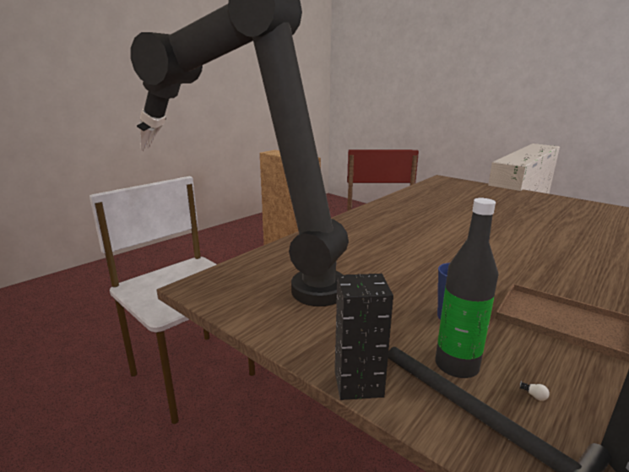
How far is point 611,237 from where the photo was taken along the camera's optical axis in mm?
1267

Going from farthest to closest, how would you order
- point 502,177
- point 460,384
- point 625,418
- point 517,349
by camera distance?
point 502,177
point 517,349
point 460,384
point 625,418

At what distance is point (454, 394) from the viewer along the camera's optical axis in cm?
62.2

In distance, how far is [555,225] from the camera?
53.94 inches

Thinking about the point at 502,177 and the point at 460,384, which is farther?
the point at 502,177

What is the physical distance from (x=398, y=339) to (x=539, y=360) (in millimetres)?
250

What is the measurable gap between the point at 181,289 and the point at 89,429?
1032 mm

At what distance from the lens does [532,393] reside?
2.089 feet

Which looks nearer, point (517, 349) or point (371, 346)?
point (371, 346)

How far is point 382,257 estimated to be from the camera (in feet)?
3.690

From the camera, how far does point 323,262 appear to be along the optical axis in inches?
33.42

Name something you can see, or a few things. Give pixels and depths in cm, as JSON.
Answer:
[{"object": "bottle", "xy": [469, 298], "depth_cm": 62.9}, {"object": "box", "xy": [362, 335], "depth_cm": 59.4}, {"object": "hammer", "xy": [545, 453], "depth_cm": 52.5}, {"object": "bulb", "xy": [536, 390], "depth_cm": 63.2}]

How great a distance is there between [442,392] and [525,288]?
436mm

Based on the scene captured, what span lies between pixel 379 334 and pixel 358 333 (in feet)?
0.105

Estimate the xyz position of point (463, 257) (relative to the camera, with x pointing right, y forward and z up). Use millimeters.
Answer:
(231, 629, -33)

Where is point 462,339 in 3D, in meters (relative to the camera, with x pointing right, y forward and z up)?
(0.240, 0.658, -0.169)

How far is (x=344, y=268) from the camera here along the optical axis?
3.498 ft

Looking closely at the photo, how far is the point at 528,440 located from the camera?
54.2cm
